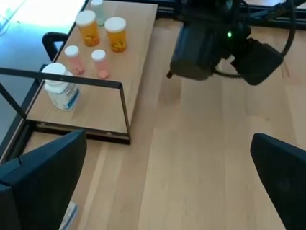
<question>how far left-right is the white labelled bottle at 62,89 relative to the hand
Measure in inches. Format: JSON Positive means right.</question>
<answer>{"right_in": -6.2}</answer>
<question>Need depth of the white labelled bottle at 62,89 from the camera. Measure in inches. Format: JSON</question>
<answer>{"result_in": 15.7}</answer>
